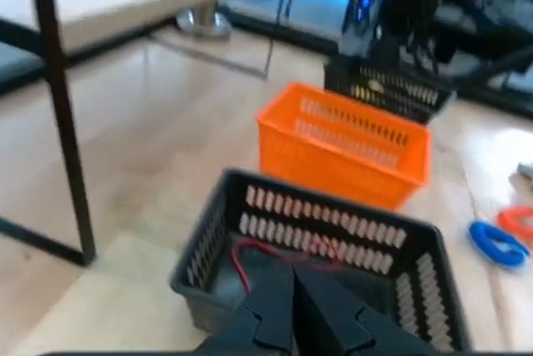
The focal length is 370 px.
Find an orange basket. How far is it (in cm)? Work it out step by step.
Pixel: (350, 163)
Edge pixels: (258, 121), (428, 174)
Apparent span = sqrt((428 - 258)**2 + (174 - 121)**2) = 178 px
True span ~ 14.9 cm
Depth = focal length * true span / apparent span = 370 * 14.9 / 178 = 31.0 cm
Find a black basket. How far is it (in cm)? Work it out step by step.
Pixel: (395, 98)
Edge pixels: (326, 65), (442, 107)
Apparent span = sqrt((442 - 326)**2 + (107 - 65)**2) = 123 px
True span ~ 16.0 cm
Depth = focal length * true span / apparent span = 370 * 16.0 / 123 = 48.1 cm
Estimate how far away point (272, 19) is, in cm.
72.0
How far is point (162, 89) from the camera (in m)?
0.459
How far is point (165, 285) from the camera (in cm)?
24.5
